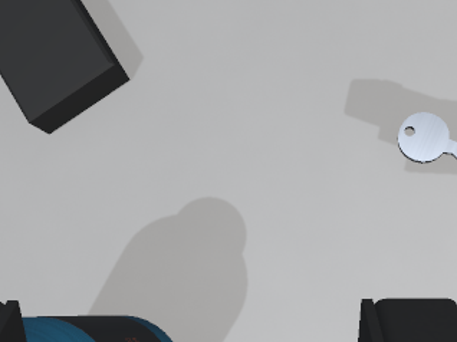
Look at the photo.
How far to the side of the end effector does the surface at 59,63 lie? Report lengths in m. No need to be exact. 0.07 metres left
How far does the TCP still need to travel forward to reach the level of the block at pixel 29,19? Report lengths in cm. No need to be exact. 21 centimetres
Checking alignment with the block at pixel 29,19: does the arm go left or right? Left
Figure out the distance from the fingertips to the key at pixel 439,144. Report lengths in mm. 191 millimetres
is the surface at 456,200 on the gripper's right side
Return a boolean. True
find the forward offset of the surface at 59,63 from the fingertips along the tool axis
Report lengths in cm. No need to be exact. 19 centimetres
